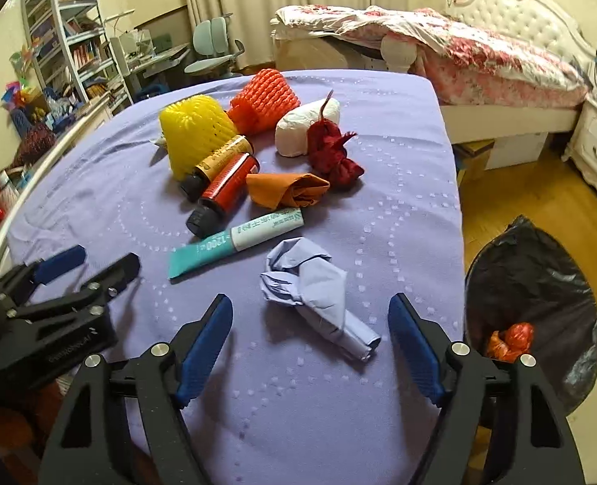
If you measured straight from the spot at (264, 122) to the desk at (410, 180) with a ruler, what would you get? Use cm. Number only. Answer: 14.1
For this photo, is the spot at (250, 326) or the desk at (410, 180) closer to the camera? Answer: spot at (250, 326)
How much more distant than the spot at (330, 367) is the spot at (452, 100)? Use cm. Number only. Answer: 49.5
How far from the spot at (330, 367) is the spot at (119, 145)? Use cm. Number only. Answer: 41.8
